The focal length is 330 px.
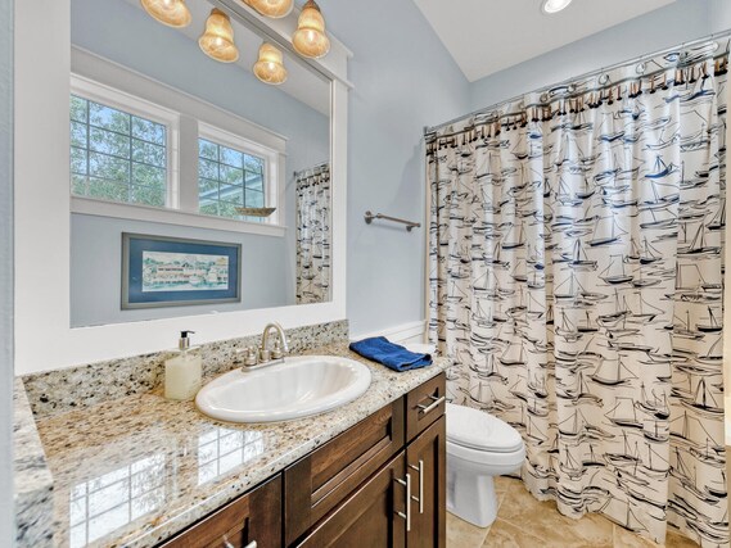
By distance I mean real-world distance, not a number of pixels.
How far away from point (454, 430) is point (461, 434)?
4cm

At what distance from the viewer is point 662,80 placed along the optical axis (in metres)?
1.47

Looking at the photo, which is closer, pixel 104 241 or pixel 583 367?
pixel 104 241

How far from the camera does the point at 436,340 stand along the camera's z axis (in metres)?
2.12

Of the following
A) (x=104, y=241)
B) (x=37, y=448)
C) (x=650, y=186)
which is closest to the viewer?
(x=37, y=448)

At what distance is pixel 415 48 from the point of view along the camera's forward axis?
201 cm

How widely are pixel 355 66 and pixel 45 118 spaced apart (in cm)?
125

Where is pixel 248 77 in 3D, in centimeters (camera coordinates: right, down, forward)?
(-41, -69, 115)

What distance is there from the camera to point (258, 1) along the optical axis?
1.09 meters

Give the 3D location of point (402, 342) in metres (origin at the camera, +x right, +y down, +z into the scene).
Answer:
(0.22, 0.40, 1.93)

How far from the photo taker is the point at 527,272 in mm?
1770

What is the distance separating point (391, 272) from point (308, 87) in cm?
99

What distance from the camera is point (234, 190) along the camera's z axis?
110 centimetres

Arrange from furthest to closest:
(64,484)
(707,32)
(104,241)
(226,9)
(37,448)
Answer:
(707,32) > (226,9) > (104,241) > (64,484) > (37,448)

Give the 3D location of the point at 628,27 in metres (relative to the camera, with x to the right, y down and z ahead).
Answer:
(1.63, -1.53, 2.09)

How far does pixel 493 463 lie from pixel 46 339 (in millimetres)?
1576

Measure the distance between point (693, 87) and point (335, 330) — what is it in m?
1.82

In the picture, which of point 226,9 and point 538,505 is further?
point 538,505

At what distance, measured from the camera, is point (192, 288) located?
0.99 meters

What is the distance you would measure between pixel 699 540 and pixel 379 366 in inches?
64.0

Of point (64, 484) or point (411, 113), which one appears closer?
point (64, 484)

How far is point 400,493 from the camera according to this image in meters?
0.96

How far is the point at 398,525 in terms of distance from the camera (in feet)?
3.13
